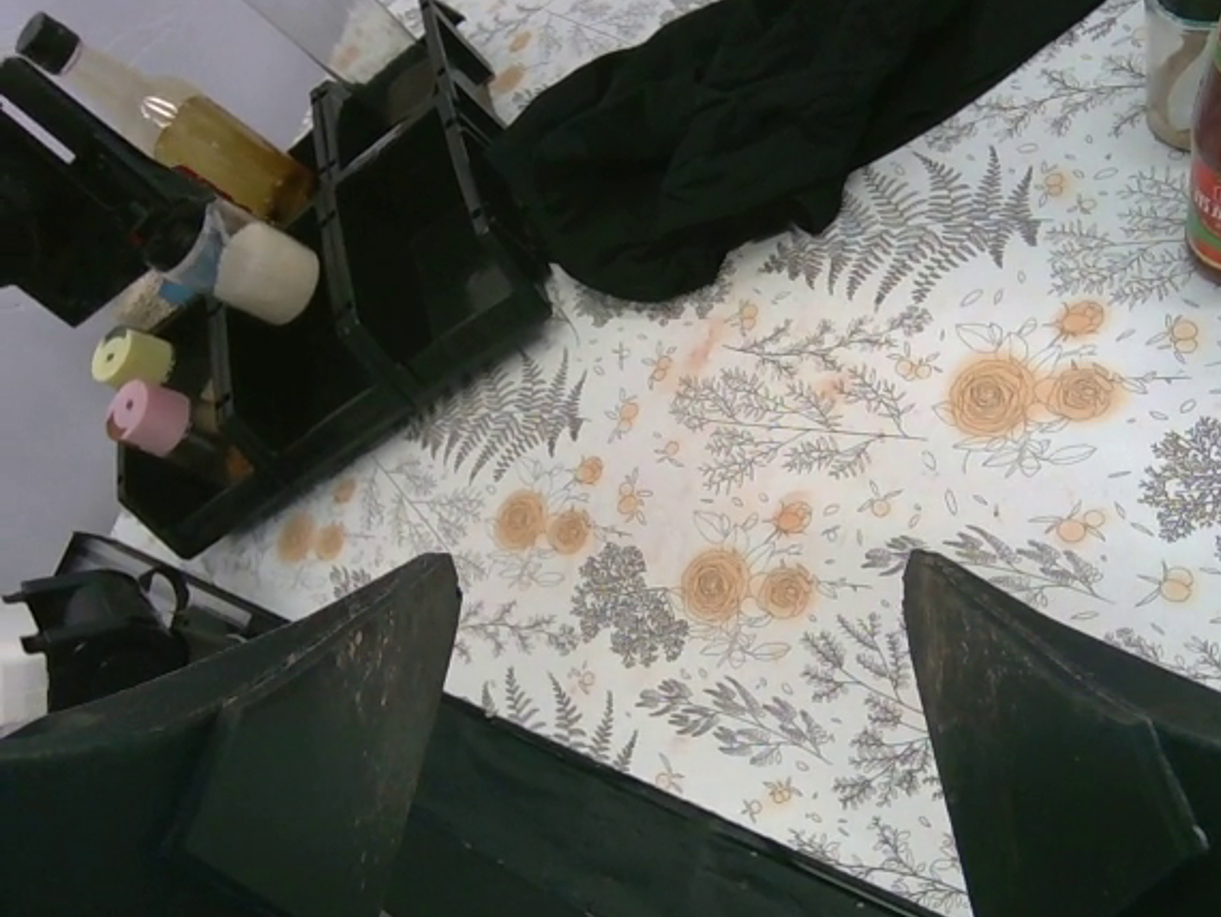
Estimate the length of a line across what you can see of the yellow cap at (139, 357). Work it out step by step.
True size ≈ 5.7 cm
Opposite edges: (93, 357), (172, 357)
Apparent size = 172 - 93 = 79 px
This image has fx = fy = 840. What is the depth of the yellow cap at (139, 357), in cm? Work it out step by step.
Depth = focal length * true size / apparent size = 840 * 5.7 / 79 = 60.6 cm
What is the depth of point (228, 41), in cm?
81.5
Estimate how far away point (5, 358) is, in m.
0.707
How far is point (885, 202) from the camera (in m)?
0.481
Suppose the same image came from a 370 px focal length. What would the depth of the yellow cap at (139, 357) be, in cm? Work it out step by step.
Depth = focal length * true size / apparent size = 370 * 5.7 / 79 = 26.7 cm
